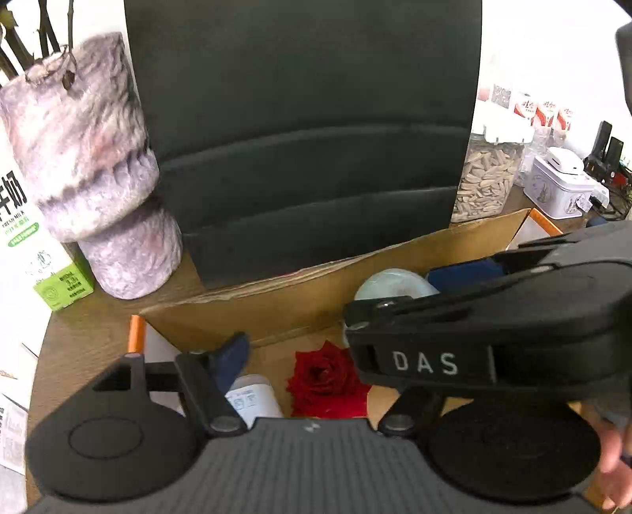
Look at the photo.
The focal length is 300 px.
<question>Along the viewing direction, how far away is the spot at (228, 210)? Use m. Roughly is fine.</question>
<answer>0.22</answer>
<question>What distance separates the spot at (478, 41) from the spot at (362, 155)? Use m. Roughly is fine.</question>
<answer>0.14</answer>
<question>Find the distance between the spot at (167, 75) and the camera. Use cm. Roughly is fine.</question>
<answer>14</answer>
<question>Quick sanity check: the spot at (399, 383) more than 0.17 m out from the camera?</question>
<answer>no</answer>
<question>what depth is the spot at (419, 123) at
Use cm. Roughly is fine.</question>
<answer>20</answer>
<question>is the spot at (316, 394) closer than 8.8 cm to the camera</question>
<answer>no</answer>
